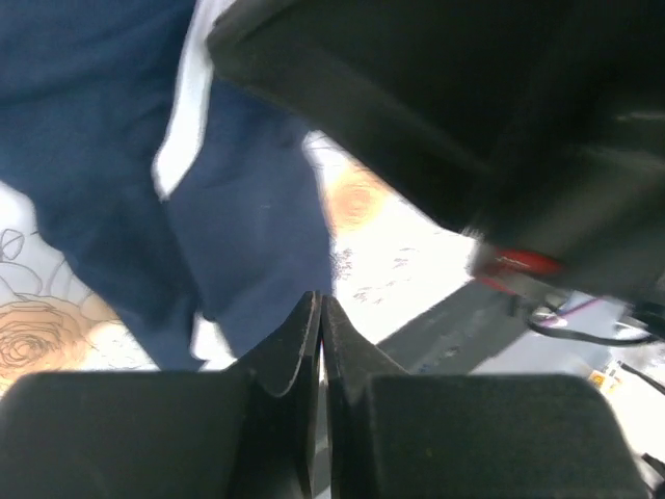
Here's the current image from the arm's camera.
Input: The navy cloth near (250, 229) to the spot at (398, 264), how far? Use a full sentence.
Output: The spot at (398, 264) lies at a distance from the navy cloth near (250, 229) of about 0.112 m.
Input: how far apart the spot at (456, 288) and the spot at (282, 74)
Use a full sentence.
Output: The direct distance between the spot at (456, 288) and the spot at (282, 74) works out to 0.236 m.
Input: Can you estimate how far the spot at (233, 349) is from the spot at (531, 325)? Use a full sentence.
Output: The distance of the spot at (531, 325) from the spot at (233, 349) is about 0.354 m.
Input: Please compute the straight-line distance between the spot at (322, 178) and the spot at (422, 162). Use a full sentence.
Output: Between the spot at (322, 178) and the spot at (422, 162), the distance is 0.097 m.
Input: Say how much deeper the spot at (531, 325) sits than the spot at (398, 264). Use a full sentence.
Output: Taking the spot at (398, 264) as the reference, the spot at (531, 325) is farther away by 0.176 m.
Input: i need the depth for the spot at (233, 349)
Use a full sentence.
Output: The distance between the lens and the spot at (233, 349) is 0.171 m.
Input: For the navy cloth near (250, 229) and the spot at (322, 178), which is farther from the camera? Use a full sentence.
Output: Out of the navy cloth near (250, 229) and the spot at (322, 178), the one further from the camera is the spot at (322, 178).
